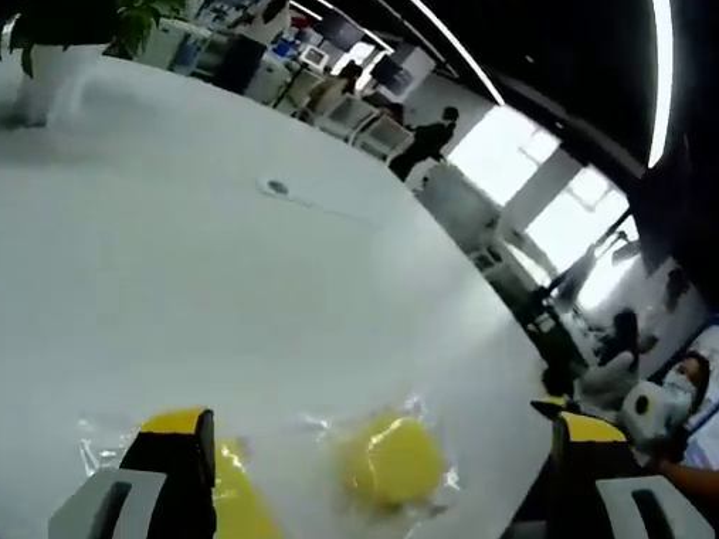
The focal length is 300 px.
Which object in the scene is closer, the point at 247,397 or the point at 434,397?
the point at 247,397

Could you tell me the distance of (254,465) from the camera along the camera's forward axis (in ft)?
0.558

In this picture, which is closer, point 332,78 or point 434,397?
point 434,397

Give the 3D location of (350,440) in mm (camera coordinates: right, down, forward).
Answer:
(-10, 149, 233)

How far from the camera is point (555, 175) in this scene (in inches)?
154.73

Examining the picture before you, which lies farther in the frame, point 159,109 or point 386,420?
point 159,109

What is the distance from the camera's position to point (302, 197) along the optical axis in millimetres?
528

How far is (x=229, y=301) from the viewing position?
0.269 meters

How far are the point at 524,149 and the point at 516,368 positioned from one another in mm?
5027

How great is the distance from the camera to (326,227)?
0.499m

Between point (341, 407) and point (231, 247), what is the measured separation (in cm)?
20.9

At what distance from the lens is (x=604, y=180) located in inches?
131.56

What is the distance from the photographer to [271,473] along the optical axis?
172mm

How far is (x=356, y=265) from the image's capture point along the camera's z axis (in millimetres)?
468

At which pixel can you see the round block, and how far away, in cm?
(393, 458), 19.4 cm

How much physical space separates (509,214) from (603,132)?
6.905 feet

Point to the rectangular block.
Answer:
[241,529]

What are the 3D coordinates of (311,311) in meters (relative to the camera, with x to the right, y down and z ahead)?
(-0.054, 0.046, 0.331)

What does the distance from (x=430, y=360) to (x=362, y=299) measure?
12.7 centimetres
